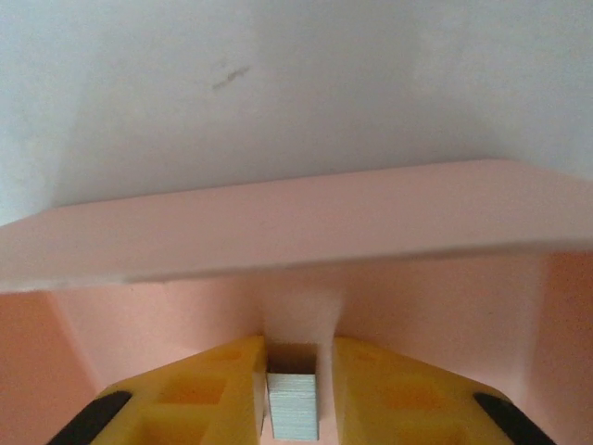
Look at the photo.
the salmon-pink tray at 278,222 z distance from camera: 51mm.
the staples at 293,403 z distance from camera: 92mm.
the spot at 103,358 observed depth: 99mm.
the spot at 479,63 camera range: 62mm.
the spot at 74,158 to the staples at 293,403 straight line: 77mm.
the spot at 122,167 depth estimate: 76mm.
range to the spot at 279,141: 71mm.
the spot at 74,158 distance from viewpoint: 76mm.
